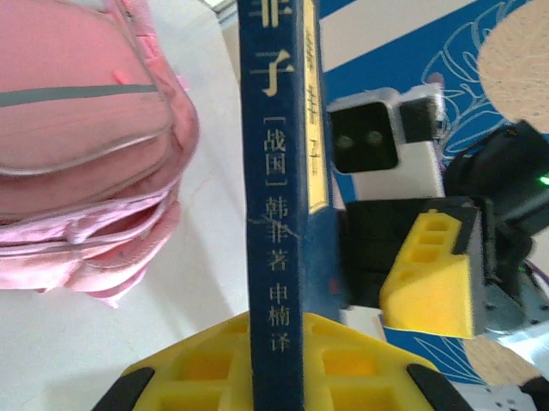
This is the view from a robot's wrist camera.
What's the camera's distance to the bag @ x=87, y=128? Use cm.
~28.6 cm.
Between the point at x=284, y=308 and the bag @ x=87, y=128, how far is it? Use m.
~0.296 m.
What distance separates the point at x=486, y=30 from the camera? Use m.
~0.607 m.
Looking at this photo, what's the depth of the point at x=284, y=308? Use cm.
~5.2 cm.
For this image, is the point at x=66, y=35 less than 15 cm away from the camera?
No.
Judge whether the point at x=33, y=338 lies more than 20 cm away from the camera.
Yes.
